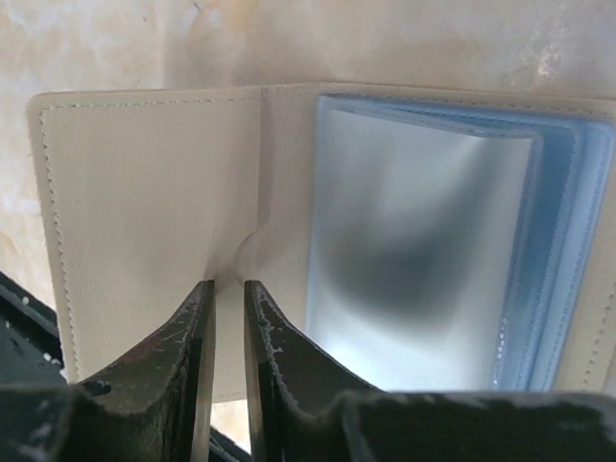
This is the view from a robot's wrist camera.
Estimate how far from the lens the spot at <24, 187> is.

around 24.9 centimetres

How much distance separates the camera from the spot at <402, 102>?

around 13.4 centimetres

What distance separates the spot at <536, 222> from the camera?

around 12.5 centimetres

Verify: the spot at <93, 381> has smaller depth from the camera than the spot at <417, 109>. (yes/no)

yes

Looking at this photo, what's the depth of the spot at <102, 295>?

around 14.6 centimetres

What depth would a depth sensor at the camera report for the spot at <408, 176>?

around 13.7 centimetres

